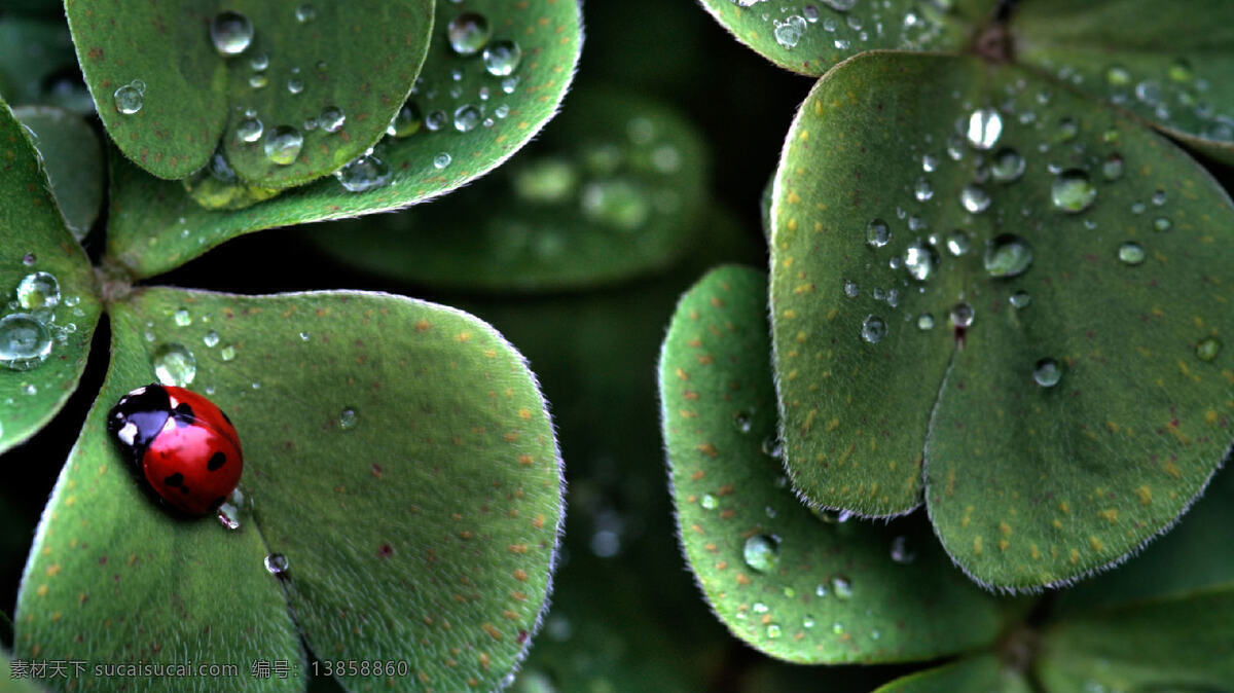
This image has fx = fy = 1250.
The red ladybug shell — depth? [centimetres] Tell me briefly. -> I'd say 5.2 cm.
Between the heart-shaped leaf at pixel column 325, row 488 and the red ladybug shell at pixel column 179, row 445, what's the distance? [centimetres] Tell me briefly. -> 0.8 cm or so.
How wide do my fingers need to spread to hold the heart-shaped leaf at pixel column 325, row 488? [centimetres] Tell me briefly. -> About 2.4 cm across.
